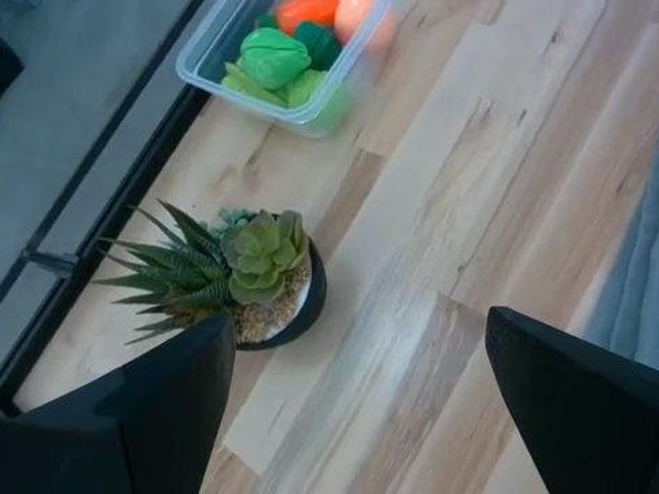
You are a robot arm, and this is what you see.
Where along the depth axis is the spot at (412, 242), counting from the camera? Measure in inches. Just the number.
13.8

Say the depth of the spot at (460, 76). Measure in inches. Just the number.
15.3

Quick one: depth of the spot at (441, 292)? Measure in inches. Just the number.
13.0

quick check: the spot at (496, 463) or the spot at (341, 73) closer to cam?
spot at (496, 463)

